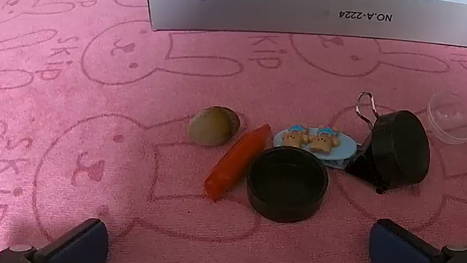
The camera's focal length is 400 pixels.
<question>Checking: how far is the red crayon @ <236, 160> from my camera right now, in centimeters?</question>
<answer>Roughly 17.5cm.</answer>
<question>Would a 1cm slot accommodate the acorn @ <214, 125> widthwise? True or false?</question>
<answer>False</answer>
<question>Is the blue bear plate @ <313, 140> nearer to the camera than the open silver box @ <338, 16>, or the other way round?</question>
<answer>It looks like the blue bear plate is nearer.</answer>
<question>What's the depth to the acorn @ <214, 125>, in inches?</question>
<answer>Somewhere near 7.4in.</answer>
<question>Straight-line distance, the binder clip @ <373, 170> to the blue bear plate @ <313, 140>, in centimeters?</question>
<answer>The distance is about 3.1cm.</answer>
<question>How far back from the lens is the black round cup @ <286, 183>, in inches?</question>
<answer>6.7in, roughly.</answer>
